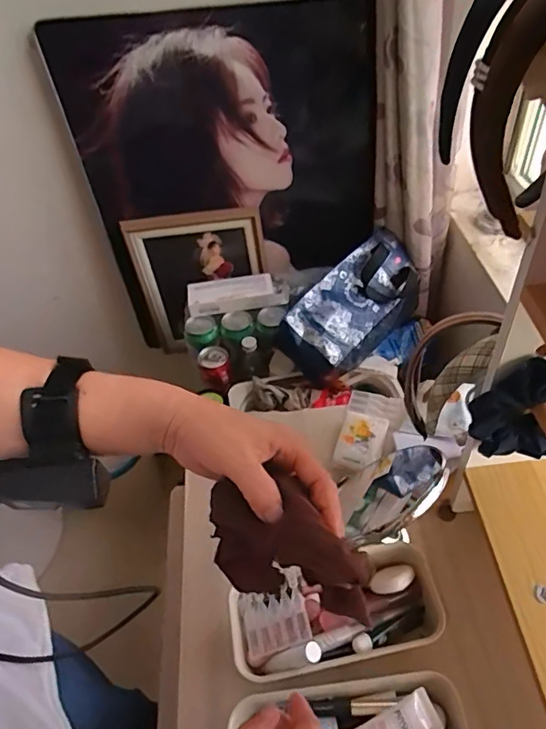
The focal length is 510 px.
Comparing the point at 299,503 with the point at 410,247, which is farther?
the point at 410,247

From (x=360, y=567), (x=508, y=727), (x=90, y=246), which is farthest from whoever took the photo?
(x=90, y=246)

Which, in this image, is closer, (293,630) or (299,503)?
(299,503)

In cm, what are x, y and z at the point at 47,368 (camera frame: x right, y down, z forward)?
(-16.0, 0.4, 38.2)

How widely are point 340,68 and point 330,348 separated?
1.028 metres

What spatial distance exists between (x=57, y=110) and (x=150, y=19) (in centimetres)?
21.4

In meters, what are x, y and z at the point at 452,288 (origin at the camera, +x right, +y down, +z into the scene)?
(0.359, -0.147, 1.003)

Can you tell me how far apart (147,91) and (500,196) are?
0.695 m

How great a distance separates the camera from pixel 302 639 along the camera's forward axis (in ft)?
1.509

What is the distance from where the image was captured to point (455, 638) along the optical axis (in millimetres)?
496

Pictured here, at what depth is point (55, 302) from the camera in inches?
43.44

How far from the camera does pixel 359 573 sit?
12.31 inches

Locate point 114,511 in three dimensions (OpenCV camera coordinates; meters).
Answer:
(-0.368, 0.350, 1.215)

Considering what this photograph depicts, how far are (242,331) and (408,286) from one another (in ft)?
1.063

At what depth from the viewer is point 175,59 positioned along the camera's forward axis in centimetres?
83.2

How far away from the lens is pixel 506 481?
49.1 centimetres

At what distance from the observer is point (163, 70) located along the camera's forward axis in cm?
84.1

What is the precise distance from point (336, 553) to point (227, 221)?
0.784m

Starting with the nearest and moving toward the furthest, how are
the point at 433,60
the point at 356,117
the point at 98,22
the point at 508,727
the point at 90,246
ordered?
the point at 508,727 < the point at 433,60 < the point at 98,22 < the point at 90,246 < the point at 356,117

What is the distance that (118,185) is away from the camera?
0.949 metres

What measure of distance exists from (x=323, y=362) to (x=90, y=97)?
560mm

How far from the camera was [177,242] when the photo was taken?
3.337 feet

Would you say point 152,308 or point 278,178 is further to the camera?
point 152,308
